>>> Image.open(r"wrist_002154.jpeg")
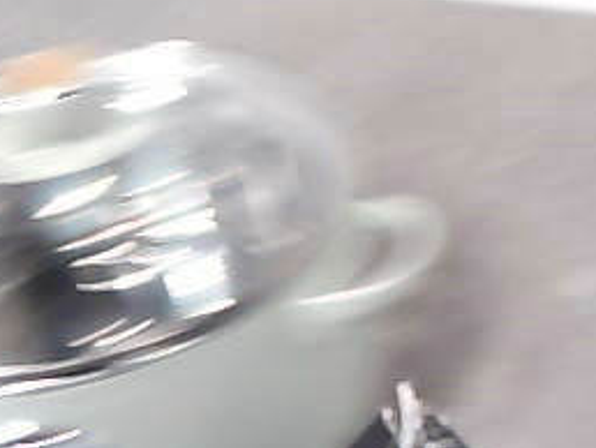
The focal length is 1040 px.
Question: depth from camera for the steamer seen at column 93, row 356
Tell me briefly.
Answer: Maybe 0.378 meters.

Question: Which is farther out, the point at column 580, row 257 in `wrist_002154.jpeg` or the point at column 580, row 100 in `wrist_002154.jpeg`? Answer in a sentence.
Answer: That's the point at column 580, row 100 in `wrist_002154.jpeg`.

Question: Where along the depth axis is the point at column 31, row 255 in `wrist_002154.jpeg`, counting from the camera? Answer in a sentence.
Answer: The point at column 31, row 255 in `wrist_002154.jpeg` sits about 0.466 meters away.

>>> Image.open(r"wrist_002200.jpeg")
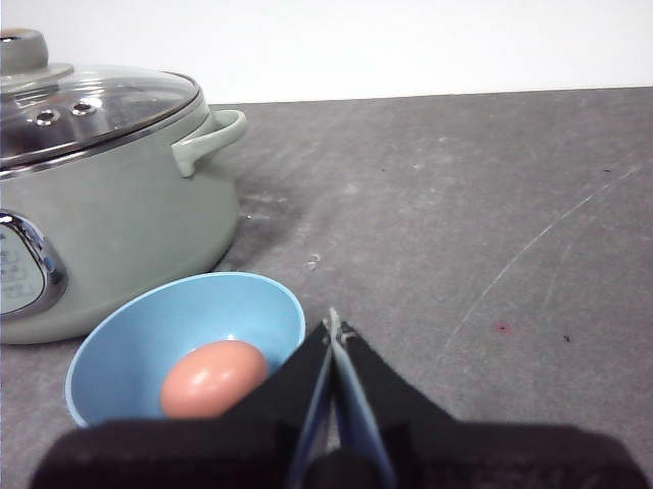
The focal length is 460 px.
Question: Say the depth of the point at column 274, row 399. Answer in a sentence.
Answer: I'd estimate 0.085 meters.

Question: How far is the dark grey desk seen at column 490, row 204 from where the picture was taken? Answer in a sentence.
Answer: I'd estimate 0.430 meters.

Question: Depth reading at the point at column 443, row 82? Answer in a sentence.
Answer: The point at column 443, row 82 sits about 0.735 meters away.

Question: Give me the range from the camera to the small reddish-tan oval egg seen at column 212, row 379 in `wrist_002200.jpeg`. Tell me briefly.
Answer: 0.243 meters or so.

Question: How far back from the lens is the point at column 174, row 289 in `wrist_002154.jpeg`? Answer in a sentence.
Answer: It's roughly 0.391 meters from the lens.

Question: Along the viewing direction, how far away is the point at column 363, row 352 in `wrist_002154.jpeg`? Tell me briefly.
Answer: About 0.473 meters from the camera.

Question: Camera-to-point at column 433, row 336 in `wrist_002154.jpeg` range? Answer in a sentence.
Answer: That's 0.559 meters.

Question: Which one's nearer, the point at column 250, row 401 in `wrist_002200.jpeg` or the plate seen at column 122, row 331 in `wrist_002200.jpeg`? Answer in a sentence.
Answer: The point at column 250, row 401 in `wrist_002200.jpeg` sits closer.

